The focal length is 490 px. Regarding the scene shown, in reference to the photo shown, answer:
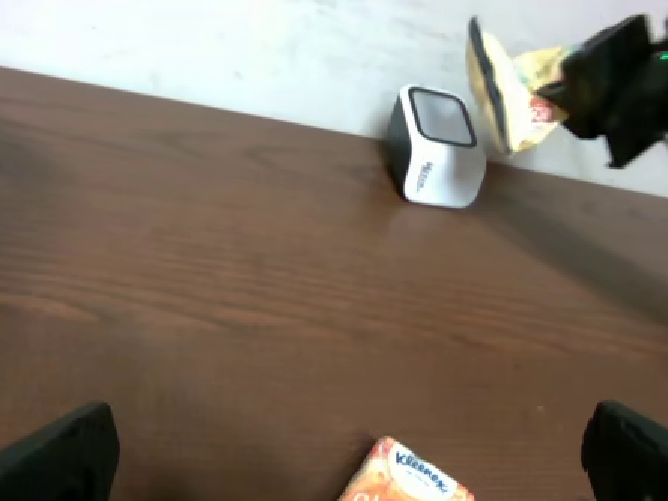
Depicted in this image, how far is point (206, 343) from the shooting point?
30.0 cm

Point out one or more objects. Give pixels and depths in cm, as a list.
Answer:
- white scanner (437,148): 48.2 cm
- yellow pouch (510,83): 38.5 cm

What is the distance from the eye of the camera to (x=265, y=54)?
547 mm

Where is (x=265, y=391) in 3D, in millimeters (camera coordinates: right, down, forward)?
(-40, 82, 283)

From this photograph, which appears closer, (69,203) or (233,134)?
(69,203)

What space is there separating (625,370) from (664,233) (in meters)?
0.349

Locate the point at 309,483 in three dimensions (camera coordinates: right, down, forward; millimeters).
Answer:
(-13, 118, 246)

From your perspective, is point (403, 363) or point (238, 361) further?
point (403, 363)

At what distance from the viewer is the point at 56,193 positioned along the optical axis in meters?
0.376

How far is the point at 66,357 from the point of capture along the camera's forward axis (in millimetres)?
267

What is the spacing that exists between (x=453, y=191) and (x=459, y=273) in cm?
11.2

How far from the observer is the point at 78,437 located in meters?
0.087

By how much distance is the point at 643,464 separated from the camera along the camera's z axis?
0.071 m

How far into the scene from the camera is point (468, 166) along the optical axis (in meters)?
0.494

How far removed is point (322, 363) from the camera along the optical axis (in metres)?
0.312

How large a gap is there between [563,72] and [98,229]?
1.201ft

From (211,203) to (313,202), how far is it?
0.097 meters

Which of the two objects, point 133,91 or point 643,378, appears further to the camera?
point 133,91
